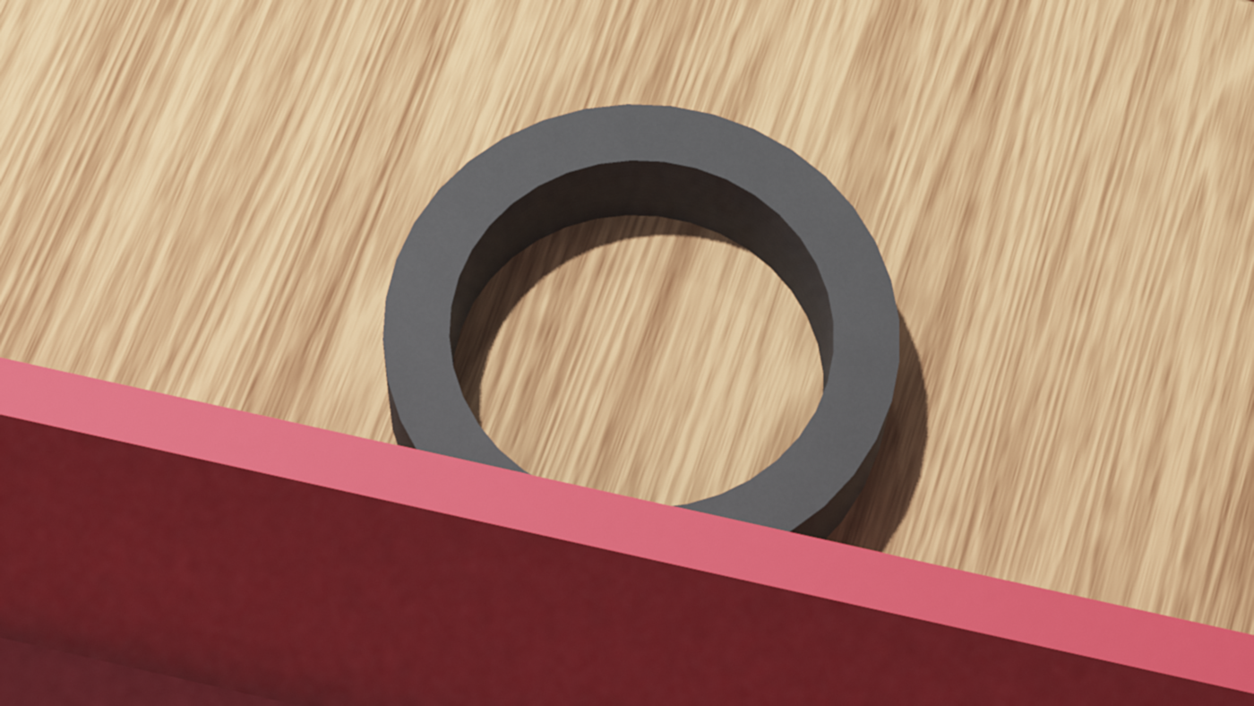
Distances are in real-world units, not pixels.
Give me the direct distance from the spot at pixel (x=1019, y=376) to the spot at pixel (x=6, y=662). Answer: Somewhere around 211 mm.
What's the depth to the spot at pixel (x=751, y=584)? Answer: The spot at pixel (x=751, y=584) sits about 484 mm away.
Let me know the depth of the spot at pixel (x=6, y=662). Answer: 596 mm or so.
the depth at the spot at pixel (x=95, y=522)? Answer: About 527 mm from the camera.
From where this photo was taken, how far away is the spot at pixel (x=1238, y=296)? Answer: About 642 mm.
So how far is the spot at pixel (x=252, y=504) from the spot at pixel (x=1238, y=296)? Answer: About 237 mm, straight-line.
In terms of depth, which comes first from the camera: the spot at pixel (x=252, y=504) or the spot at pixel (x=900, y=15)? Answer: The spot at pixel (x=252, y=504) is nearer.
